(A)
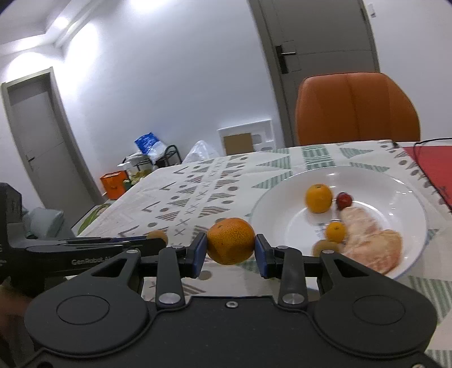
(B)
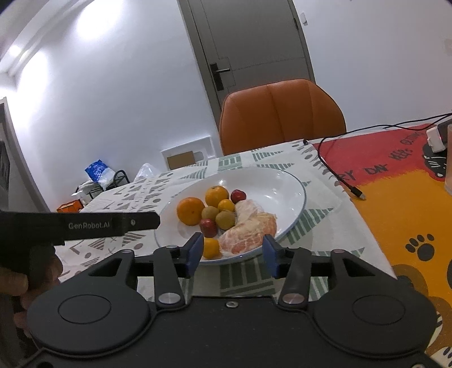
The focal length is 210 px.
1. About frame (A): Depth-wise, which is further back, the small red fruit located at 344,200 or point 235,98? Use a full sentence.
Between point 235,98 and the small red fruit located at 344,200, the one that lies farther from the camera is point 235,98.
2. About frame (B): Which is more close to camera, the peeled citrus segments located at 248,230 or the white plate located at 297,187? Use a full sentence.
Comparing the peeled citrus segments located at 248,230 and the white plate located at 297,187, the smaller distance from the camera belongs to the peeled citrus segments.
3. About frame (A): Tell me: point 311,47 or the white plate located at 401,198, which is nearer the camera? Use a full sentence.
Of point 311,47 and the white plate located at 401,198, the shallower in depth is the white plate located at 401,198.
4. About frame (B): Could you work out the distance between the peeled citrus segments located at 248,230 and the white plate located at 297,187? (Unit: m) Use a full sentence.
The actual distance between the peeled citrus segments located at 248,230 and the white plate located at 297,187 is close to 0.09 m.
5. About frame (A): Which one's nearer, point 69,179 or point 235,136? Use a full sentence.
Point 69,179 and point 235,136 differ in depth, and the closer of them is point 235,136.
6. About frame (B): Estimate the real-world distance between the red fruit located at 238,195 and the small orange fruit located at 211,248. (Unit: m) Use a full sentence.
The segment joining the red fruit located at 238,195 and the small orange fruit located at 211,248 has a length of 0.11 m.
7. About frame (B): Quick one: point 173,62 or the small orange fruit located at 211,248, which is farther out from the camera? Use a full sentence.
Comparing point 173,62 and the small orange fruit located at 211,248, the more distant object is point 173,62.
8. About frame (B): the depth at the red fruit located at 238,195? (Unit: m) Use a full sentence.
Along the camera's viewing axis, the red fruit located at 238,195 is 0.32 m out.
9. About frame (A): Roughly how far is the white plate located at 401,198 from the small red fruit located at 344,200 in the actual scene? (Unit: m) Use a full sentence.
From the white plate located at 401,198 to the small red fruit located at 344,200 it is 0.08 m.
